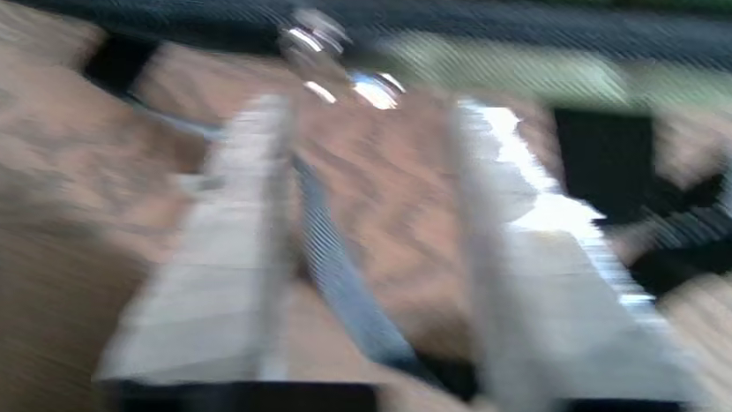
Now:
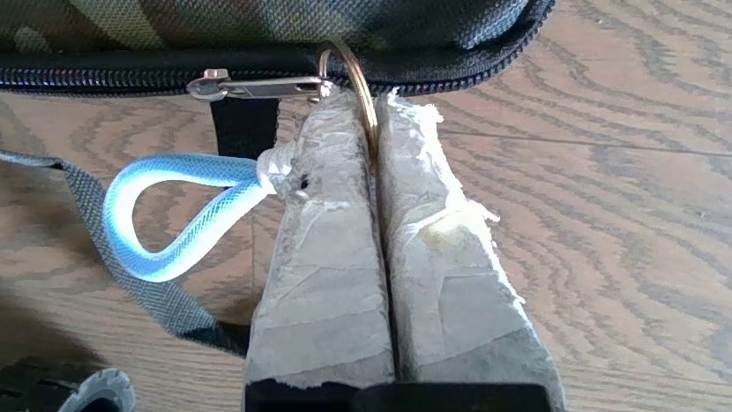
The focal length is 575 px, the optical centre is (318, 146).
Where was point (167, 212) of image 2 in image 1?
[357, 215]
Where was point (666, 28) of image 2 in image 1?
out of view
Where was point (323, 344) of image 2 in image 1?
moved
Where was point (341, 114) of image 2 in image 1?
moved
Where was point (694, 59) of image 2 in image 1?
out of view
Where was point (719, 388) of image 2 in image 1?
out of view
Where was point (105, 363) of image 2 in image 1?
hidden
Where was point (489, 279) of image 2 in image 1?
on the gripper
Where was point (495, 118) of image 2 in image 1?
out of view
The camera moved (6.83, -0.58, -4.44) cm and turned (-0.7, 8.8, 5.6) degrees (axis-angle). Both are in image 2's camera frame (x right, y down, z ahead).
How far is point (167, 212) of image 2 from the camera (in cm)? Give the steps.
Match in image 1: (357, 215)
Lens distortion: small
With the camera's turn undone = (357, 215) rotated by (0.7, -8.8, -5.6) degrees = (275, 208)
Shift in x = 275 - 167 = 108 px
Pixels from centre = 275 - 318 = -43 px
Depth = (focal length * move right - pixels from centre * move ahead) / shift = (575 * 6.83 - (-43) * (-4.44)) / 108 = (3927.25 - 190.92) / 108 = 3736.33 / 108 = 34.6 cm
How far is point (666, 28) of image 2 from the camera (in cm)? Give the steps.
Match in image 1: out of view, so can't triangulate
Depth ~ 28.0 cm
